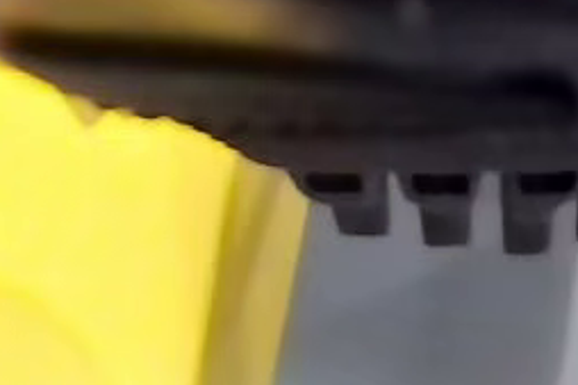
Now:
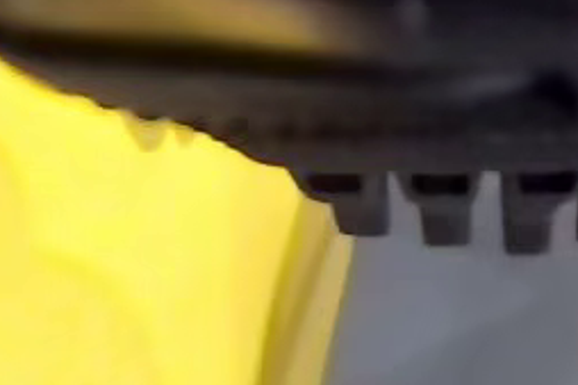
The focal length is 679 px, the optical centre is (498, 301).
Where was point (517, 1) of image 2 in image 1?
on the gripper
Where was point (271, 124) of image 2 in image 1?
on the gripper
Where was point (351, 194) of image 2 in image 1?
on the gripper
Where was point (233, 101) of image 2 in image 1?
on the gripper
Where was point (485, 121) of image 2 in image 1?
on the gripper
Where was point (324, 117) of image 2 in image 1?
on the gripper
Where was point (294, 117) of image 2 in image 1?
on the gripper
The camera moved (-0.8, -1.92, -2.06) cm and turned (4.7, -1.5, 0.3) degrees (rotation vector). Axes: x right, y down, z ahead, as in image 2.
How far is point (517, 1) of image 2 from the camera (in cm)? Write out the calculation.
In image 1: it moves with the camera, so can't triangulate
Depth ≈ 4.5 cm
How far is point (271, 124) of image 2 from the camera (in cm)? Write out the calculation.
In image 1: it moves with the camera, so can't triangulate
Depth ≈ 6.5 cm
